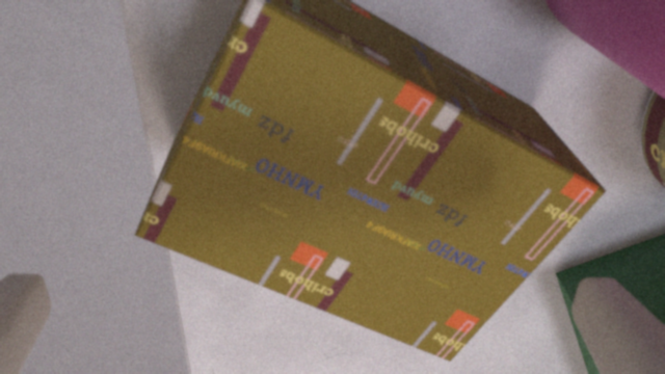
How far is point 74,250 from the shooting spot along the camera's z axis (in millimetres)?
1162

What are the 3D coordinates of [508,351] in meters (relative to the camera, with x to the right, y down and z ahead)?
(0.081, 0.076, 0.273)

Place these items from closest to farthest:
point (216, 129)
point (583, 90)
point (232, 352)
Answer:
point (216, 129), point (583, 90), point (232, 352)

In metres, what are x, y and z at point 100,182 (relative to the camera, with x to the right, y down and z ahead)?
(-0.428, -0.009, 1.087)

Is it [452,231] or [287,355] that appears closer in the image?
[452,231]

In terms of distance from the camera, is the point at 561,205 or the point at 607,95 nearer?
the point at 561,205

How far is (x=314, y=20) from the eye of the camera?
14.0 cm

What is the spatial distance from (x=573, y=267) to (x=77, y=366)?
1.318 meters

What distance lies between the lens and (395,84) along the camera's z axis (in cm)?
14.1

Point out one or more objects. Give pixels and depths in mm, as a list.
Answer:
- box (364,175): 153 mm

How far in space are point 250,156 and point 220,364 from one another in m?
0.152

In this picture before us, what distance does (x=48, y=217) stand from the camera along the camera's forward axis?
112.0 centimetres

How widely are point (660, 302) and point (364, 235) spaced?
12.7 centimetres

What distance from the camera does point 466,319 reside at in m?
0.181

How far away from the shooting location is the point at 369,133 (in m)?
0.147

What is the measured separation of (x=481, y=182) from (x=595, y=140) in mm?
87

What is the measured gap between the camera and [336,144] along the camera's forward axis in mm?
148

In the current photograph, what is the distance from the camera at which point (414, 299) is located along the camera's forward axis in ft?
0.576
